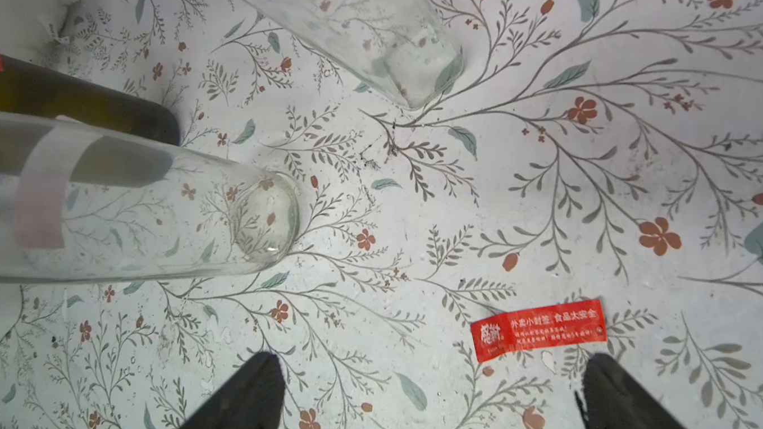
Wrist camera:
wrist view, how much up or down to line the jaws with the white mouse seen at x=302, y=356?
I can't answer that: there isn't a white mouse in the photo.

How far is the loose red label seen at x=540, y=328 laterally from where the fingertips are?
That's 0.062 m right.

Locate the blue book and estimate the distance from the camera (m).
I can't see the blue book here.

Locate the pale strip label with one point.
x=41, y=194

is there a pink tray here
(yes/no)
no

